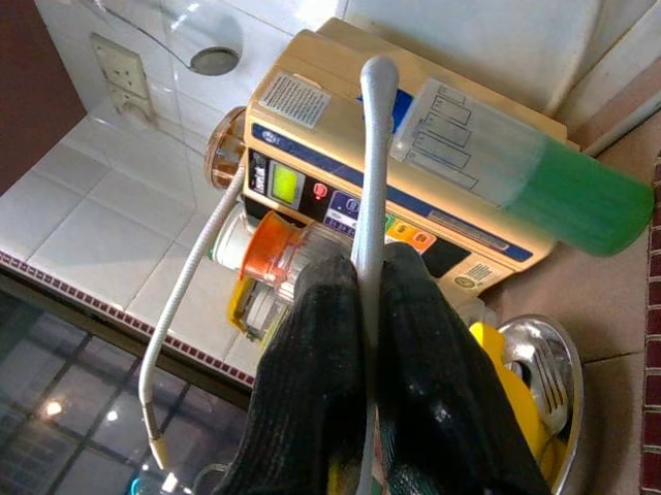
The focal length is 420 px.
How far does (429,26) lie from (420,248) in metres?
0.217

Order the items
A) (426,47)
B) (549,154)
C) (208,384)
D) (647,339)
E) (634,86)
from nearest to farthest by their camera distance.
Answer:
(647,339)
(549,154)
(634,86)
(426,47)
(208,384)

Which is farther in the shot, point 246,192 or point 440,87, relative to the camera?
point 246,192

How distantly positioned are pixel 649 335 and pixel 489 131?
0.149 m

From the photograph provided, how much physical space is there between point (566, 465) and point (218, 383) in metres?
0.763

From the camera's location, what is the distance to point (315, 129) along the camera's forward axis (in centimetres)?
32.2

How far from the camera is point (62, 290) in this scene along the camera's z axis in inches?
35.03

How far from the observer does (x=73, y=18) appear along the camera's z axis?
60.8 centimetres

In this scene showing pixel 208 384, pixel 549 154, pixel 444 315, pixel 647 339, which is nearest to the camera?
pixel 444 315

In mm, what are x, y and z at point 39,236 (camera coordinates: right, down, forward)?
(-635, -16, 905)

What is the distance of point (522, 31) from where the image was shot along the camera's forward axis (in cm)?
36.7

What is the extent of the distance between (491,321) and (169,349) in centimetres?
68.0

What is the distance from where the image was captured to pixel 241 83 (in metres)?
0.566

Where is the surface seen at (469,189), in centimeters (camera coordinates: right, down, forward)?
(9.7, -3.8, 28.5)

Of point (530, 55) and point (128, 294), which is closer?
point (530, 55)

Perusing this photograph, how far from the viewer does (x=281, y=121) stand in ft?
1.061

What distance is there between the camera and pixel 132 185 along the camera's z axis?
3.131 feet

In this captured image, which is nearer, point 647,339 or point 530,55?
point 647,339

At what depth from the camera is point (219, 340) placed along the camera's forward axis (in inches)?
34.07

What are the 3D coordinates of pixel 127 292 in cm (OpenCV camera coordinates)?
(-43.5, 10.5, 89.2)

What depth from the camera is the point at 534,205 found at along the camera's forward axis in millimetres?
275

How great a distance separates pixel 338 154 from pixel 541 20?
0.709 feet

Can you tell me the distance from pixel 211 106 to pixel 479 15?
415 millimetres
